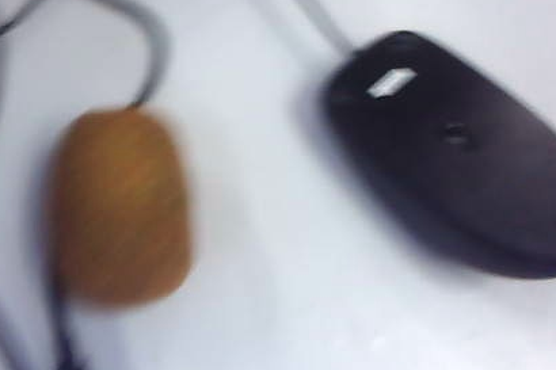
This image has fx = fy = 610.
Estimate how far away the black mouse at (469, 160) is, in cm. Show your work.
Real span ≈ 6.0 cm
Edges: (409, 227), (521, 103)
Apparent span = √((521 - 409)² + (227 - 103)²) = 167 px
Depth = focal length · real span / apparent span = 610 · 6.0 / 167 = 21.9 cm
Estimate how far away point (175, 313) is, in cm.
23.3
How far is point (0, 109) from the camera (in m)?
0.261
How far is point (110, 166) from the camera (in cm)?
19.8
